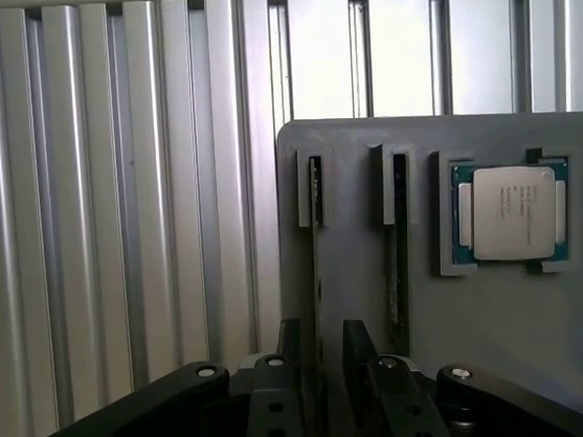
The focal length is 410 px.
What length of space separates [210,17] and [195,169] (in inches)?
2.98

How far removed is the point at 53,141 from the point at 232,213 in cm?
9.7

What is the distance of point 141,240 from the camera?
0.206 m

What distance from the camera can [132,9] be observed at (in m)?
0.200

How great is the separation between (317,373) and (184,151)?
0.415 feet

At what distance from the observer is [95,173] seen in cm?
20.5

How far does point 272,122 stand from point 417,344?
0.130 meters

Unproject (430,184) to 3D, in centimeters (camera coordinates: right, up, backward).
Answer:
(6.6, 1.6, -19.6)

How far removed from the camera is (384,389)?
9.4 cm

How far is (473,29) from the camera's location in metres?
0.201

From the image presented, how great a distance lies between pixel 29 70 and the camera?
20.2 cm

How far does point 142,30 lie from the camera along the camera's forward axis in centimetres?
20.1

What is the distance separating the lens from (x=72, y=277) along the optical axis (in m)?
0.206

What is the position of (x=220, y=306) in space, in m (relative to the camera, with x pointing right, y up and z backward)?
(-0.036, -0.045, -0.208)

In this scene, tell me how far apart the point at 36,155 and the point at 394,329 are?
19.6 centimetres

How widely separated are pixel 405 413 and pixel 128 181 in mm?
172

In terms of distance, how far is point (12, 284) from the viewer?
20.7cm

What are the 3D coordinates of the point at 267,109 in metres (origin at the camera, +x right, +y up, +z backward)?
(-0.012, 0.054, -0.202)
